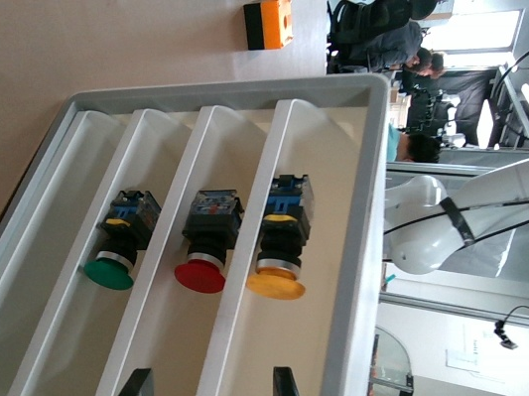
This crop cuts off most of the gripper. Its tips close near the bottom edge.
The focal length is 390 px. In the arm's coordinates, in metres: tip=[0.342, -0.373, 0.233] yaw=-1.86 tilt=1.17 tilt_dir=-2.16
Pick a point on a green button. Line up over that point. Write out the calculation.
Green button: at (119, 253)
Where the gripper would land: left of the picture
Offset right in the picture ≈ 0.096 m
Offset up in the picture ≈ 0.007 m
Picture right, in the arm's axes = (cos(yaw), sin(yaw)) = (cos(-1.86), sin(-1.86)) = (-0.285, -0.958)
Picture up, in the arm's axes = (-sin(yaw), cos(yaw)) = (0.958, -0.285)
Move = offset right * picture right + offset up * picture up = 0.096 * (-0.285, -0.958) + 0.007 * (0.958, -0.285) = (-0.021, -0.094) m
Goal = tip + move = (0.342, -0.373) + (-0.021, -0.094) = (0.321, -0.467) m
Distance to move = sqrt((-0.021)^2 + (-0.094)^2) = 0.096 m
Already lined up (within 0.02 m)? 0.096 >= 0.02, so no
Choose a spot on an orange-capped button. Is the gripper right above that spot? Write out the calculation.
Orange-capped button: at (277, 258)
Where the gripper would land: left of the picture
Offset right in the picture ≈ 0.094 m
Offset up in the picture ≈ 0.023 m
Picture right, in the arm's axes = (cos(yaw), sin(yaw)) = (cos(-1.86), sin(-1.86)) = (-0.285, -0.958)
Picture up, in the arm's axes = (-sin(yaw), cos(yaw)) = (0.958, -0.285)
Move = offset right * picture right + offset up * picture up = 0.094 * (-0.285, -0.958) + 0.023 * (0.958, -0.285) = (-0.005, -0.097) m
Goal = tip + move = (0.342, -0.373) + (-0.005, -0.097) = (0.337, -0.470) m
Distance to move = sqrt((-0.005)^2 + (-0.097)^2) = 0.097 m
Lined up (within 0.02 m)? 0.097 >= 0.02, so no
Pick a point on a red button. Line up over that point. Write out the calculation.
Red button: at (205, 253)
Where the gripper would land: left of the picture
Offset right in the picture ≈ 0.108 m
Offset up in the picture ≈ 0.012 m
Picture right, in the arm's axes = (cos(yaw), sin(yaw)) = (cos(-1.86), sin(-1.86)) = (-0.285, -0.958)
Picture up, in the arm's axes = (-sin(yaw), cos(yaw)) = (0.958, -0.285)
Move = offset right * picture right + offset up * picture up = 0.108 * (-0.285, -0.958) + 0.012 * (0.958, -0.285) = (-0.019, -0.107) m
Goal = tip + move = (0.342, -0.373) + (-0.019, -0.107) = (0.323, -0.480) m
Distance to move = sqrt((-0.019)^2 + (-0.107)^2) = 0.109 m
Already lined up (within 0.02 m)? 0.109 >= 0.02, so no
